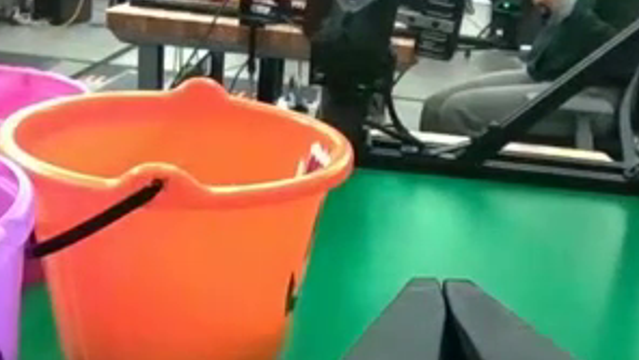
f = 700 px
Prompt: Which of the point at 635,283 and the point at 288,184 is at the front, depth-wise?
Response: Between the point at 635,283 and the point at 288,184, the one that comes first in depth is the point at 288,184.

Prompt: The point at 139,214 or the point at 633,343, farther from camera?
Response: Of the point at 139,214 and the point at 633,343, the one sitting further away is the point at 633,343.

Prompt: Estimate depth: the point at 240,279.
Response: The z-distance from the camera to the point at 240,279 is 32.3 cm.

Prompt: What depth does the camera see the point at 307,283 at?
Response: The distance from the camera to the point at 307,283 is 50.2 cm.

Prompt: How far does the point at 599,350 lie from the point of view of this shot?
Response: The distance between the lens and the point at 599,350 is 44.2 cm.

